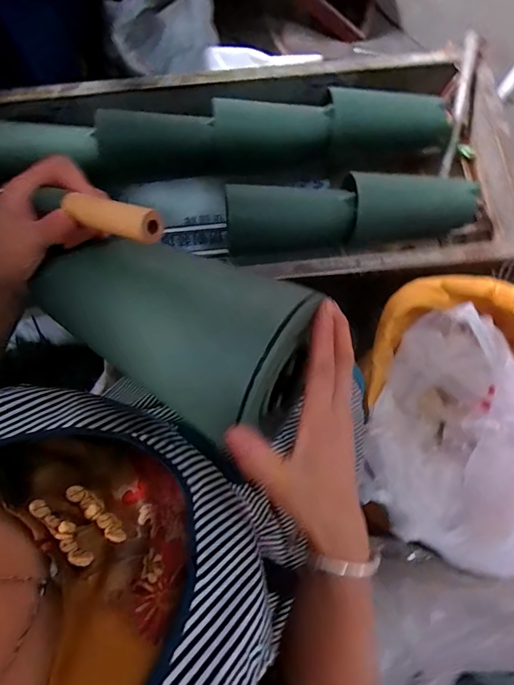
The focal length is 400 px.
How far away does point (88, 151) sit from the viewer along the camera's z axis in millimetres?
900

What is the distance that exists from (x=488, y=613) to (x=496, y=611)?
0.014 metres

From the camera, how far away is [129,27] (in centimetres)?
131.7

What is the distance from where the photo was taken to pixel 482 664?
1.907 ft

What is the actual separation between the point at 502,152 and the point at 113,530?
2.928ft

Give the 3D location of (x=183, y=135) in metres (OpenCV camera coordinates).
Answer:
(-0.164, -0.464, 0.886)

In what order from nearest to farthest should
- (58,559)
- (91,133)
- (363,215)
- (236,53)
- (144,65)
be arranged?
(58,559)
(363,215)
(91,133)
(236,53)
(144,65)

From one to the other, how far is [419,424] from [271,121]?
67.4cm

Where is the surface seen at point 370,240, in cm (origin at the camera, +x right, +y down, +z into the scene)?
(22.9, -20.6, 80.1)

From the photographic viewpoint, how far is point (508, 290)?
2.140 ft

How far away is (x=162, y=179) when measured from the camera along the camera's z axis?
101.3 centimetres

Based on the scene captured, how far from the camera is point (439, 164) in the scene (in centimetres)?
89.4

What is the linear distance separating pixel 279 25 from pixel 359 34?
1.066 feet

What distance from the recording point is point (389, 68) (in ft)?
2.795

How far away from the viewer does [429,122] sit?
817mm

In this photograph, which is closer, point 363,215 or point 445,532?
point 445,532

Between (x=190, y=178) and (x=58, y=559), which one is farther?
(x=190, y=178)

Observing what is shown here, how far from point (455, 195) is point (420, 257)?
155 millimetres

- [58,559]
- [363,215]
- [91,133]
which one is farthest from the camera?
[91,133]

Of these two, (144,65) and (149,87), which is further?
(144,65)

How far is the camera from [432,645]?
56.6 cm

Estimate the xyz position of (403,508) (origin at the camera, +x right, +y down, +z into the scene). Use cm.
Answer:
(20.5, 23.1, 55.0)

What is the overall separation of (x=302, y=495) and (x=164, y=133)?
880 millimetres
